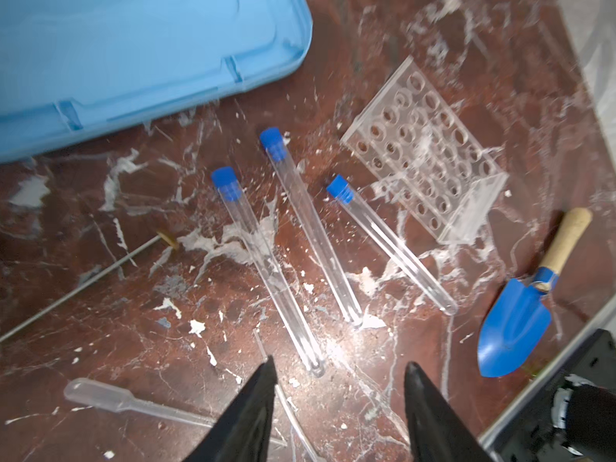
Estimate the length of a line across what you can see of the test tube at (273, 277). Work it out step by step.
Actual size ≈ 16.7 cm
Endpoints: (219, 168), (322, 374)
Size in pixels = √((322 − 219)² + (374 − 168)²) = 230 px
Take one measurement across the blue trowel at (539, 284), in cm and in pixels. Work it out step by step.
Actual size ≈ 21.0 cm
Endpoints: (484, 376), (586, 209)
Size in pixels = √((586 − 484)² + (376 − 209)²) = 196 px
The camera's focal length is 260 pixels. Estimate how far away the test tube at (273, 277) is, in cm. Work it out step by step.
Depth = focal length × actual size ÷ size in pixels = 260 × 16.7 ÷ 230 = 18.9 cm
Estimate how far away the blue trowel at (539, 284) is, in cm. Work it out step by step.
Depth = focal length × actual size ÷ size in pixels = 260 × 21.0 ÷ 196 = 27.9 cm
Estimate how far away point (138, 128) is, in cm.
17.7
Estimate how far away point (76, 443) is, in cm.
15.7
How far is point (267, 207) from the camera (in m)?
0.202
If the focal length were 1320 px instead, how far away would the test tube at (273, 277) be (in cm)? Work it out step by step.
Depth = focal length × actual size ÷ size in pixels = 1320 × 16.7 ÷ 230 = 95.8 cm
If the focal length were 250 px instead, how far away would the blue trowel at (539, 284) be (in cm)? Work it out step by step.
Depth = focal length × actual size ÷ size in pixels = 250 × 21.0 ÷ 196 = 26.8 cm
